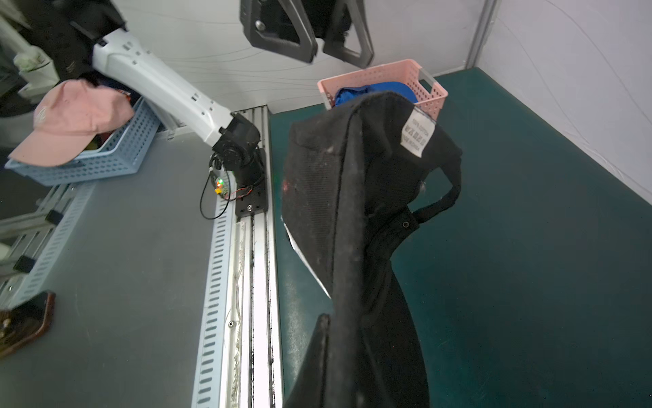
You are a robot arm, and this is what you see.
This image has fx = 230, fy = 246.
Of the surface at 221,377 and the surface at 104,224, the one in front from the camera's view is the surface at 221,377.
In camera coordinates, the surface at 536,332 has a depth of 34 cm.
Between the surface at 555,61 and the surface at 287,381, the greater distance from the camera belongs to the surface at 555,61.
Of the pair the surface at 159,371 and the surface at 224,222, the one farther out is the surface at 224,222.
